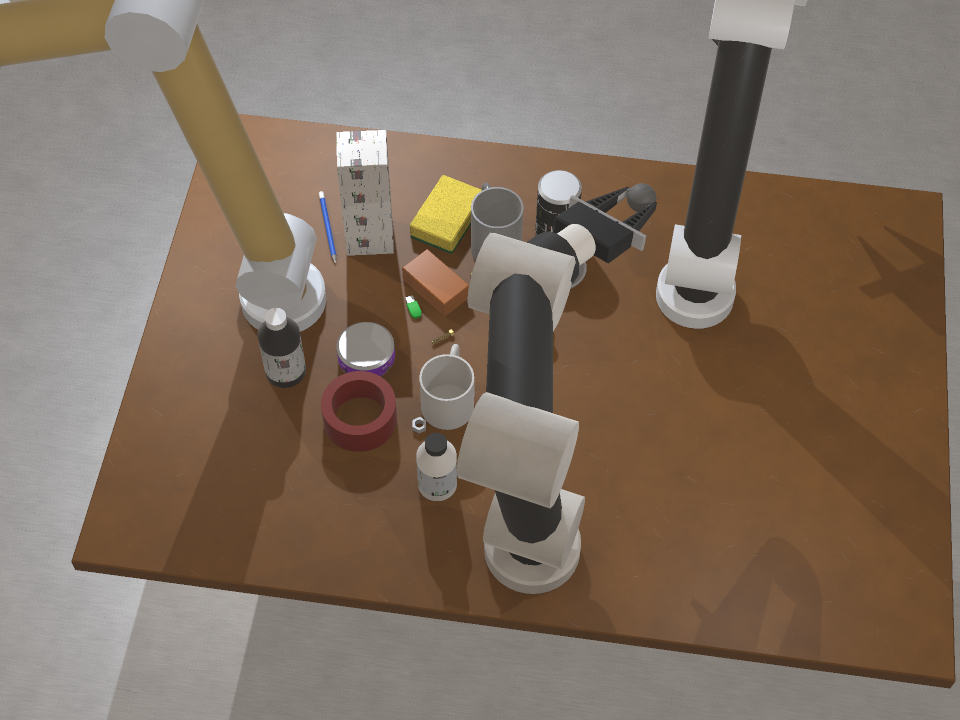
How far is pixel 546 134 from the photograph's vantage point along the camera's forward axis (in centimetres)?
333.2

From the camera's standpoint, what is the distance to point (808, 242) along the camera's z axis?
239.4 centimetres

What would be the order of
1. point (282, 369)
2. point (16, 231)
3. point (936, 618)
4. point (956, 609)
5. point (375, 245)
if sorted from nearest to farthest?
point (936, 618) → point (282, 369) → point (375, 245) → point (956, 609) → point (16, 231)

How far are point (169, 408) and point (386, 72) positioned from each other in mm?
1421

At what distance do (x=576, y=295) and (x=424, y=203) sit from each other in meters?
0.281

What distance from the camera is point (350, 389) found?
7.259 feet

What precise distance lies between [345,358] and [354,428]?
0.128 metres

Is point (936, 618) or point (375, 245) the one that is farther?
point (375, 245)

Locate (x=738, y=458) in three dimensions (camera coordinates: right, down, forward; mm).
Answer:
(369, 141, 2185)

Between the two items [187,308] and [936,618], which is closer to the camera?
[936,618]

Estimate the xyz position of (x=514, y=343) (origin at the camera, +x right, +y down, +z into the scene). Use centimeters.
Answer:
(4.0, -1.9, 177.4)

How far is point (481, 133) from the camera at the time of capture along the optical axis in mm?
3333

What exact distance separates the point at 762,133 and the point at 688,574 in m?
1.514

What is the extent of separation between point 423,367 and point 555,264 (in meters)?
0.363

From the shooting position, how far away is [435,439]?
2.062 meters

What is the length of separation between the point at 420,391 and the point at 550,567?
32.0 centimetres

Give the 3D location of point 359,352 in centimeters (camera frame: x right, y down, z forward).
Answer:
(-17.6, -1.1, 223.7)

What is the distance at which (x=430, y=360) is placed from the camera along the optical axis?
2.176m

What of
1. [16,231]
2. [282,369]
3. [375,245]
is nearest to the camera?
[282,369]

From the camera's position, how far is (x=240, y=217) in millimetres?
2100

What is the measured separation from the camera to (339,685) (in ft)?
8.703

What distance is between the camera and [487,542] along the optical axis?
2.017m

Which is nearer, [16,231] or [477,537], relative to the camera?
[477,537]
